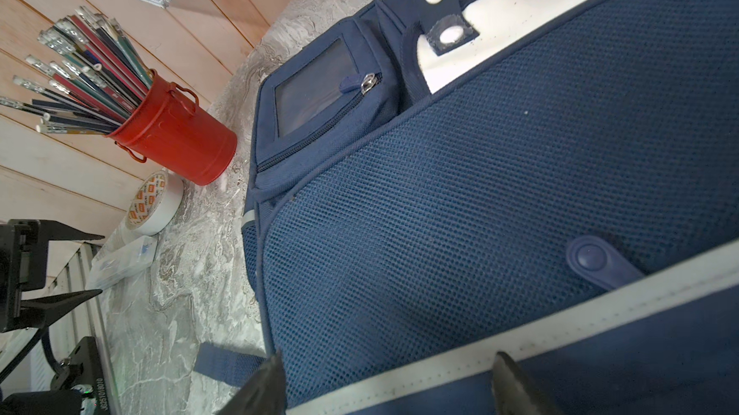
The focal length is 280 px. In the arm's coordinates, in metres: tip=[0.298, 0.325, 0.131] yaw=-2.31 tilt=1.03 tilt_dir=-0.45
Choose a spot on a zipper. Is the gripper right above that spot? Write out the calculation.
Zipper: at (370, 80)
Going straight down, the gripper lands at: (406, 367)
Error right in the picture ≈ -0.017 m
Error up in the picture ≈ 0.157 m
Picture right, in the arm's axes = (cos(yaw), sin(yaw)) = (cos(-2.31), sin(-2.31)) = (-0.674, -0.739)
Picture up, in the arm's axes = (-sin(yaw), cos(yaw)) = (0.739, -0.674)
Move = error right × picture right + error up × picture up = -0.017 × (-0.674, -0.739) + 0.157 × (0.739, -0.674) = (0.127, -0.093) m
Goal = tip + move = (0.298, 0.325) + (0.127, -0.093) = (0.425, 0.232) m
Distance to move = √(0.127² + (-0.093)²) = 0.157 m
Lined up (within 0.02 m)? 0.157 ≥ 0.02, so no
